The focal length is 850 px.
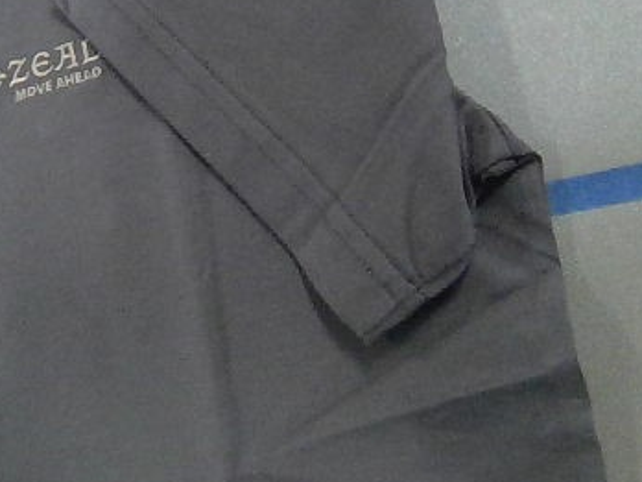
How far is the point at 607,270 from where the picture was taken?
0.802 ft

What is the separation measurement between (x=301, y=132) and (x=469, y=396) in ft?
0.305

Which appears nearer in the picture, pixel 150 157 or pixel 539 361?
pixel 539 361

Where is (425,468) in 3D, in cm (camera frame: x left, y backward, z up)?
(-2.9, -24.7, -6.4)

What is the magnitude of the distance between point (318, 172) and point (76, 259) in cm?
8.9

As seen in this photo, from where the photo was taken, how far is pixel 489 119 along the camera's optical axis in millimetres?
248

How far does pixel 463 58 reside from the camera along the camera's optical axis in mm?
262

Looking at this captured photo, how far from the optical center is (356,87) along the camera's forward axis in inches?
10.46

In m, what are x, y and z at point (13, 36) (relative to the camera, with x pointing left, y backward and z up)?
(0.113, -0.303, 0.076)

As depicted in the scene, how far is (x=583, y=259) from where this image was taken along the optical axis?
247 millimetres

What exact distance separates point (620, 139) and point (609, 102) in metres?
0.011

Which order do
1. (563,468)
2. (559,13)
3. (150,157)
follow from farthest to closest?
1. (150,157)
2. (559,13)
3. (563,468)

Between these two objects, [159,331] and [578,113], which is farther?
[159,331]

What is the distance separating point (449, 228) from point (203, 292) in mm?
80

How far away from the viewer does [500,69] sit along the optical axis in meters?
0.259

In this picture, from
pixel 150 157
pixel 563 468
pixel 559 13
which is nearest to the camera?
pixel 563 468

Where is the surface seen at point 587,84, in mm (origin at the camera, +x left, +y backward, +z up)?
(-76, -253, 45)

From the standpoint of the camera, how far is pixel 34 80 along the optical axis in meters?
0.298

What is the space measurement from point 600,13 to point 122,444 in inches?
7.67

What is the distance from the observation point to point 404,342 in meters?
0.252

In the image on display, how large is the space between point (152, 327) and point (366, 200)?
0.267ft

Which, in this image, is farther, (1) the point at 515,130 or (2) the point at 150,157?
(2) the point at 150,157

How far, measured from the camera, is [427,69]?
0.259 metres
